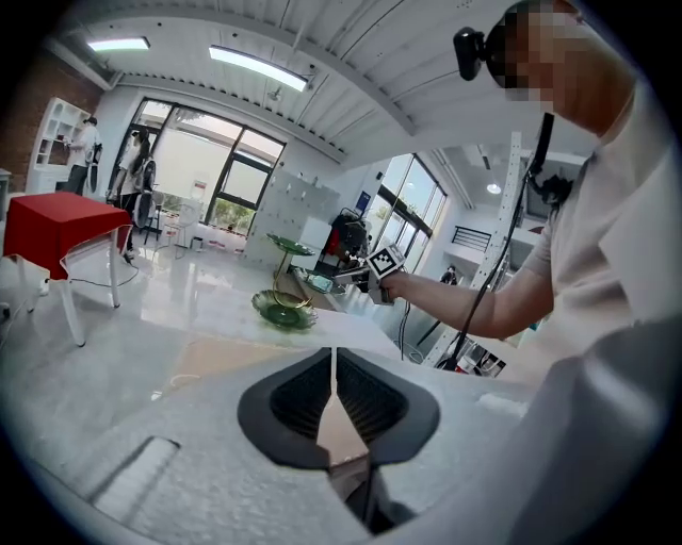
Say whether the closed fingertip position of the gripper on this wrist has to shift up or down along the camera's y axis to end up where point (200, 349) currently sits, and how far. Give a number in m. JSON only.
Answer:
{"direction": "down", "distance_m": 0.133}

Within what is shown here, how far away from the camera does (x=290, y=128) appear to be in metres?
2.46

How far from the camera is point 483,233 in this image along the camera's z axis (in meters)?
4.74

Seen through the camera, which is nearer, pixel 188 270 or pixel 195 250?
pixel 188 270

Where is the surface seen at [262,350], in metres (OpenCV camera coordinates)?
(-0.203, 0.218, 0.388)

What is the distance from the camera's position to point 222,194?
2681 millimetres

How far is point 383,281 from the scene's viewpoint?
0.41 metres

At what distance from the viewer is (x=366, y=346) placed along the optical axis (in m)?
0.62

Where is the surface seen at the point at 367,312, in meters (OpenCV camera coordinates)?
(0.475, 0.686, 2.552)

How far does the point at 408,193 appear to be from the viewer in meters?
4.62

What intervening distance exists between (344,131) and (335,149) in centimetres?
69.2

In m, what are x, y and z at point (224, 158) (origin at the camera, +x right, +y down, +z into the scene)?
(-2.257, -2.243, 2.438)

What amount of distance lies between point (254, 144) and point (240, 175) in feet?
2.37

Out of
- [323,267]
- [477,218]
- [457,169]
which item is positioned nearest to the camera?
[323,267]

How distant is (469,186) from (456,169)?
1053 mm

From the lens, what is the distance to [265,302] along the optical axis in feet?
1.89

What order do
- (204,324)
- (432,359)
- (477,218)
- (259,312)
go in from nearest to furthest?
(204,324)
(259,312)
(432,359)
(477,218)

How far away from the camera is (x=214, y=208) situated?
2.71 metres

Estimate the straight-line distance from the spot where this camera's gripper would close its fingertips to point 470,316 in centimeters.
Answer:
33.9

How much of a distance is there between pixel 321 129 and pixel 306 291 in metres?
3.00

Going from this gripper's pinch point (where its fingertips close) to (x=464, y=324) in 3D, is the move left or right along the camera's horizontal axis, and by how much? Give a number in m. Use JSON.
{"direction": "right", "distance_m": 0.277}

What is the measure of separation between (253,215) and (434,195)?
5988 millimetres

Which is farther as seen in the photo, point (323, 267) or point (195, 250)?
point (323, 267)

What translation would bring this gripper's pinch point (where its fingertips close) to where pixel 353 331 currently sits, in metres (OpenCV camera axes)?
(0.062, 0.225, 0.594)

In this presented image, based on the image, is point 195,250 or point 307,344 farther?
point 195,250

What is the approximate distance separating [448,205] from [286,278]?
633.0 centimetres

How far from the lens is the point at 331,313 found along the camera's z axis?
790 millimetres
